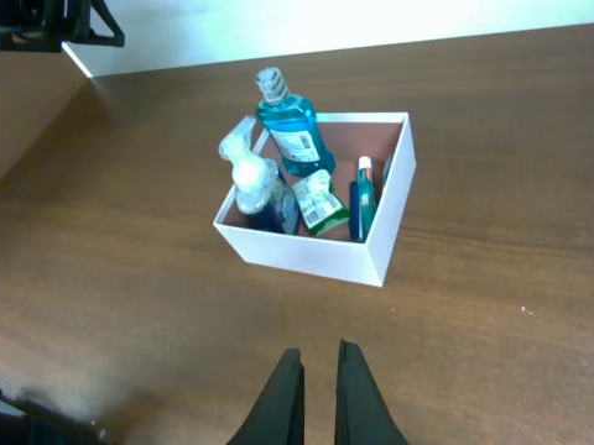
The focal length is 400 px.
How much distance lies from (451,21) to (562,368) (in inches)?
22.36

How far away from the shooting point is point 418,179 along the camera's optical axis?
1.748ft

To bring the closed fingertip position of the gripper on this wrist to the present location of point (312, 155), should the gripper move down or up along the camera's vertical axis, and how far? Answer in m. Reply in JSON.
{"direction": "up", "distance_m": 0.127}

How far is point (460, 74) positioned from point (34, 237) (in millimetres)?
806

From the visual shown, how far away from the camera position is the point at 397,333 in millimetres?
424

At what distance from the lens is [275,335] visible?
0.472 metres

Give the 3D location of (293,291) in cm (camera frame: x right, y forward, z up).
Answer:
(-0.3, 49.8, -8.5)

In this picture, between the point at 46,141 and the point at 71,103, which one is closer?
the point at 46,141

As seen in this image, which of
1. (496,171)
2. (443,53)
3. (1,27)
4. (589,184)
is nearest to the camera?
(1,27)

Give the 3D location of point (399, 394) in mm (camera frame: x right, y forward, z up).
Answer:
(100, 389, -169)

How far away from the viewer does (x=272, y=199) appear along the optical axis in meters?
0.481

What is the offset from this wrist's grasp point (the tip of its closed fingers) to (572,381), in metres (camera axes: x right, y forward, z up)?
(0.242, 0.252, -0.106)

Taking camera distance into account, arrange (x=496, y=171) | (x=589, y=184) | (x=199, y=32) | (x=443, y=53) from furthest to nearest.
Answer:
1. (x=199, y=32)
2. (x=443, y=53)
3. (x=496, y=171)
4. (x=589, y=184)

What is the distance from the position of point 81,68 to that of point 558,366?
1.210 m

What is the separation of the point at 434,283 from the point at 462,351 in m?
0.079

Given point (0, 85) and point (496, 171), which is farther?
point (0, 85)

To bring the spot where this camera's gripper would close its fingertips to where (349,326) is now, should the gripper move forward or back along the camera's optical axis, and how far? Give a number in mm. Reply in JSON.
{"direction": "forward", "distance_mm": 352}

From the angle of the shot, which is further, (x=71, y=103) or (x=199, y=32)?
(x=71, y=103)

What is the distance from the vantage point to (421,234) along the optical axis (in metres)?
0.483

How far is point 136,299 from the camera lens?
22.77 inches

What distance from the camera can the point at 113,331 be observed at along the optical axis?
557 mm

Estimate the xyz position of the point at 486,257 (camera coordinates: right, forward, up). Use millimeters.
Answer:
(211, 439, -39)

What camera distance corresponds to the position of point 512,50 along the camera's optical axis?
62.0 centimetres

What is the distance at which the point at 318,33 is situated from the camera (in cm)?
77.4

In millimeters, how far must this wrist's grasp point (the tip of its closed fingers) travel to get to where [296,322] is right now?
386

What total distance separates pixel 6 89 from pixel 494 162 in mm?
1029

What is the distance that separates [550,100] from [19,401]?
826 millimetres
